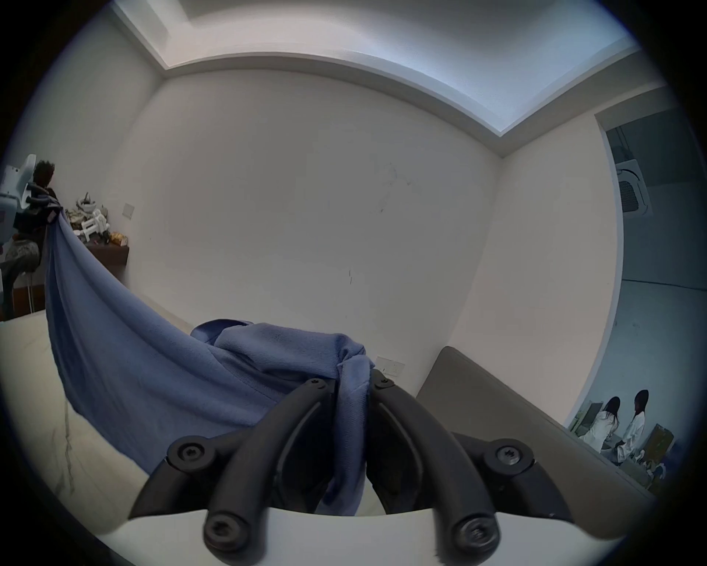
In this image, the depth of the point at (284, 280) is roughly 104.5 centimeters.
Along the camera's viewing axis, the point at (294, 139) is 98.7 centimeters out.
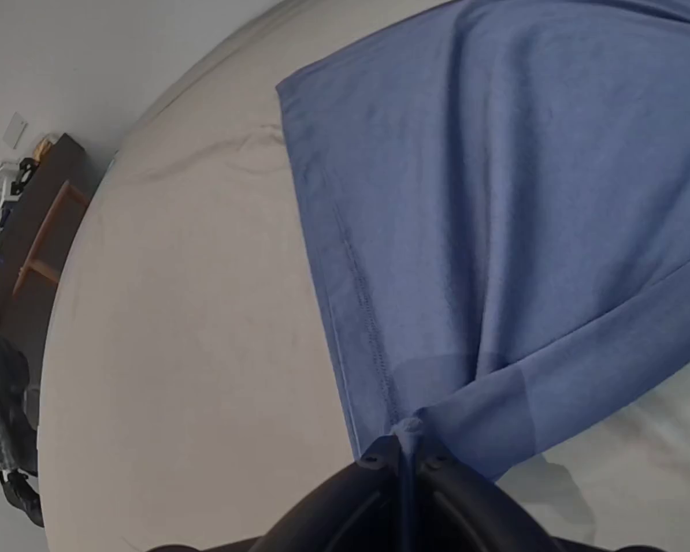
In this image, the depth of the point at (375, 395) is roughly 15.6 centimeters.
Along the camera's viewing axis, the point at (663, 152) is 12.6 centimeters out.
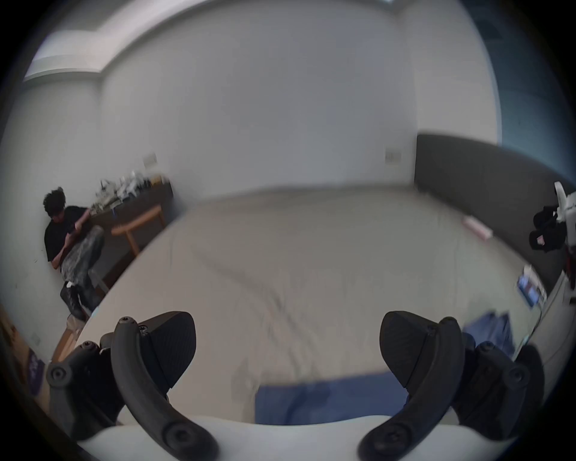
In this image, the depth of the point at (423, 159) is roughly 107.9 centimeters.
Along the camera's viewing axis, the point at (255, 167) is 127.8 centimeters out.
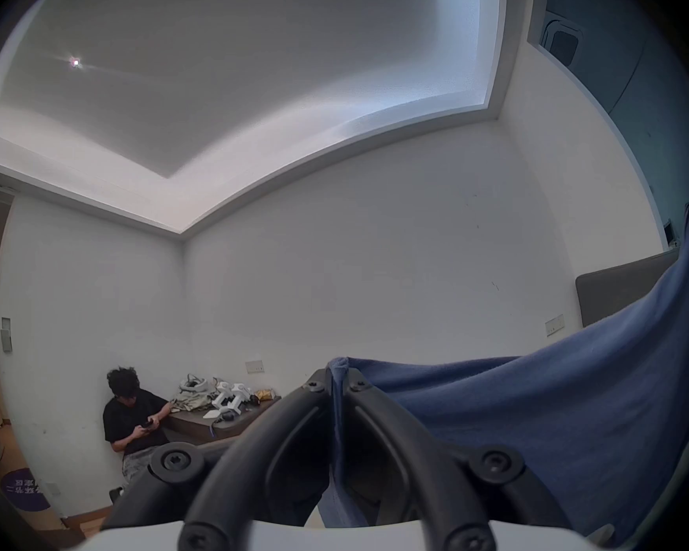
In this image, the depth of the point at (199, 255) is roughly 190.3 centimeters.
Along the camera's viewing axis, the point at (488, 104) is 112.7 centimeters out.
